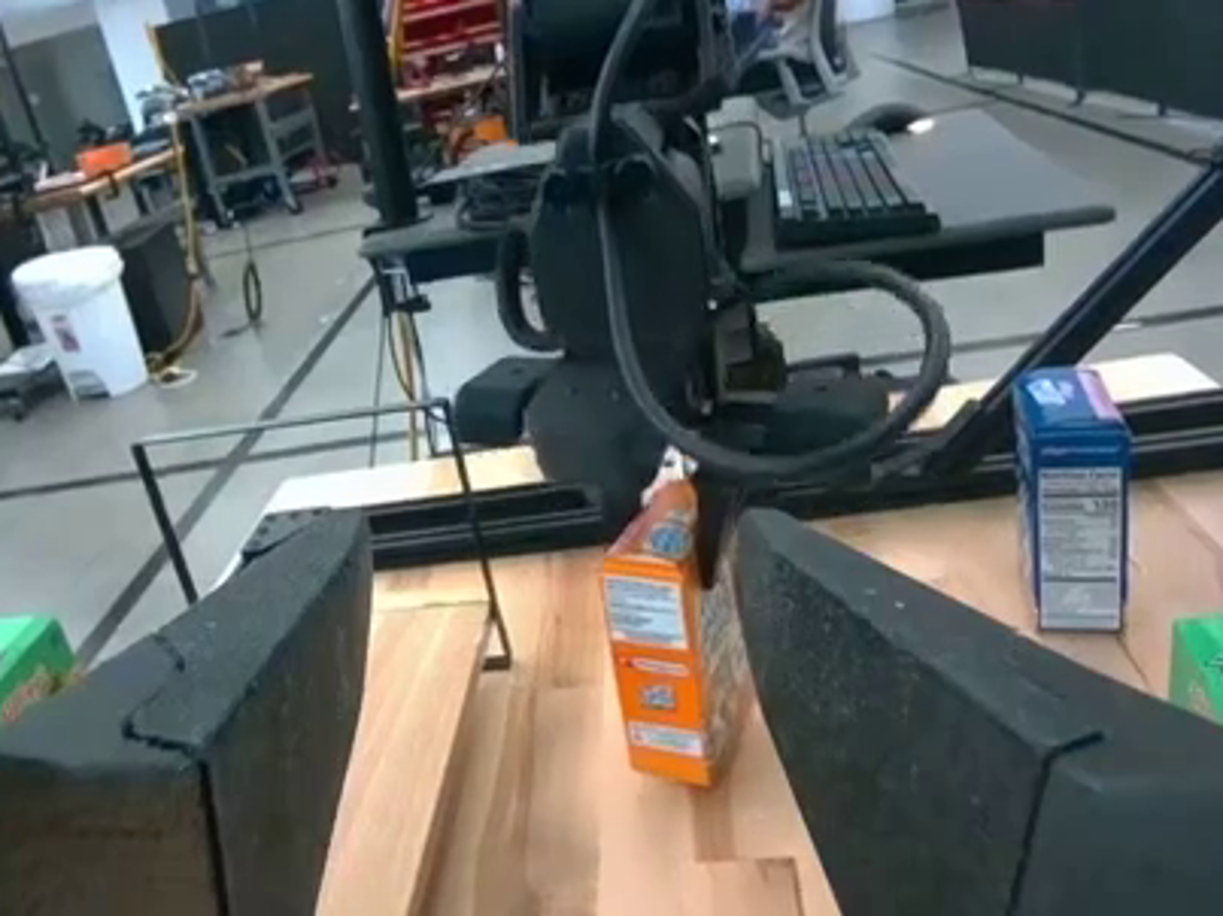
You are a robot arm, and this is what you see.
1. Estimate the actual length of the blue box at column 1075, row 444. Answer in a sentence.
Along its longest axis, the blue box at column 1075, row 444 measures 5.4 in.
2. Q: distance between the green box at column 4, row 671 and the orange box at column 672, row 617? Answer in a sentence.
The actual distance between the green box at column 4, row 671 and the orange box at column 672, row 617 is close to 11.4 in.
3. How far away from the viewer does the blue box at column 1075, row 444 sit? Answer in a sentence.
The scene depth at the blue box at column 1075, row 444 is 18.9 in.
